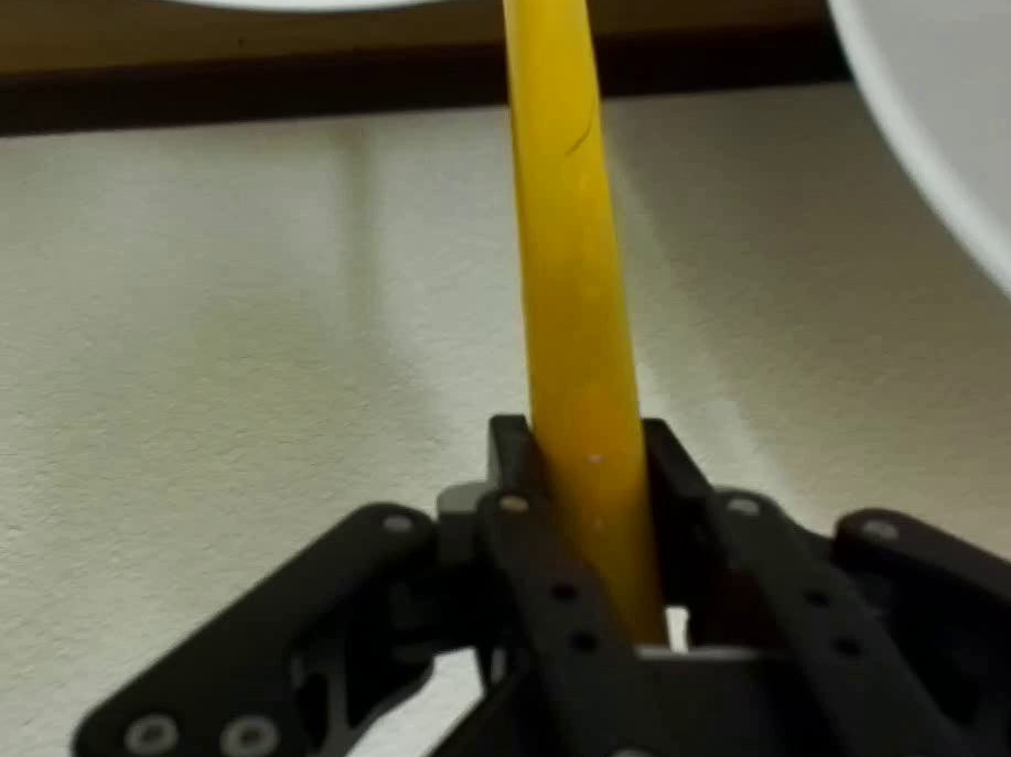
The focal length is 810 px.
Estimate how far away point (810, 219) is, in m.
0.71
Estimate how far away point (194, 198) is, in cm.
74.4
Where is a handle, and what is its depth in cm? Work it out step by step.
Location: (573, 252)
Edges: (524, 317), (625, 305)
Size in the image = sqrt((625 - 524)^2 + (317 - 305)^2) = 102 px
True size: about 2.0 cm
Depth = focal length * true size / size in the image = 810 * 2.0 / 102 = 15.9 cm
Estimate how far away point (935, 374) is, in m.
0.61
